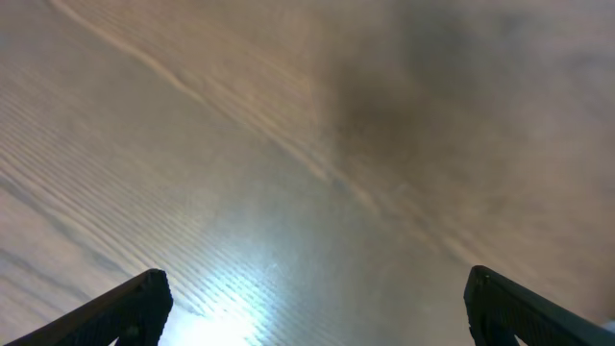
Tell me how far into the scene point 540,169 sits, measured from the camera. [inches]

12.9 in

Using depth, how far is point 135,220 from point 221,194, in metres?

0.096 m

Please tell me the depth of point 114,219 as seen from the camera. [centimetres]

33.0 cm

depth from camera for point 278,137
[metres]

0.337 m

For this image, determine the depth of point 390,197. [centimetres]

32.8 cm

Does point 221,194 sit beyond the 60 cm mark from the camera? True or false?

false

